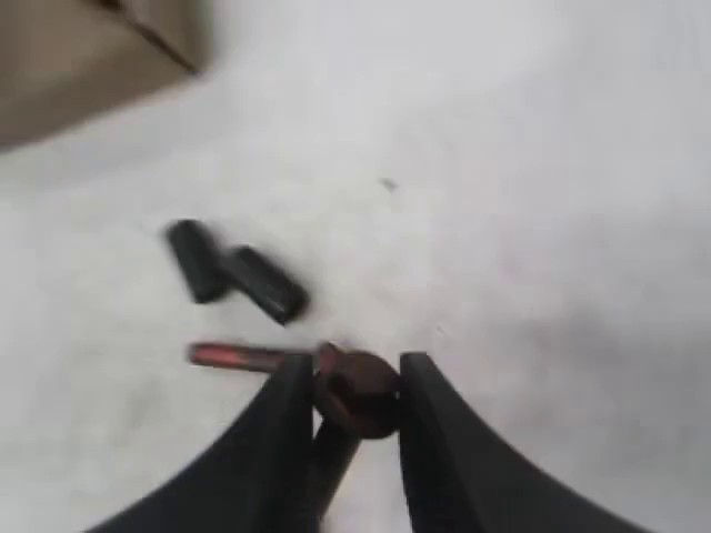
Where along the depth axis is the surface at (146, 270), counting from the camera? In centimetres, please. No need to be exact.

26 centimetres

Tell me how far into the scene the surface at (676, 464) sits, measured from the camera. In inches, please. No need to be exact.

7 inches

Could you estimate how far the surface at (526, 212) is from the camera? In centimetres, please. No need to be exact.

21 centimetres

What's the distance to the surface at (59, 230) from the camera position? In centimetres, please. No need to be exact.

29 centimetres

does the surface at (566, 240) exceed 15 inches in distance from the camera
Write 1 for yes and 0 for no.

0

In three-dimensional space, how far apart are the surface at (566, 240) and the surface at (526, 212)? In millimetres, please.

18 millimetres

